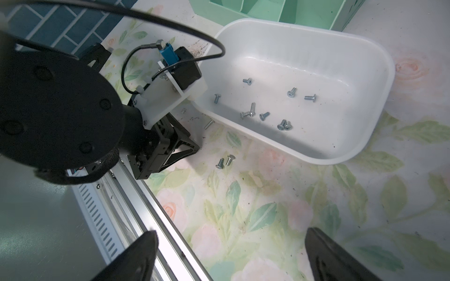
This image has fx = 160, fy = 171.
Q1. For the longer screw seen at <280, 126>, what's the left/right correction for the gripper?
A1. 8.5 centimeters right or so.

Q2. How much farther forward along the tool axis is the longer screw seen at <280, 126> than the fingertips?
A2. Something like 17.9 centimeters.

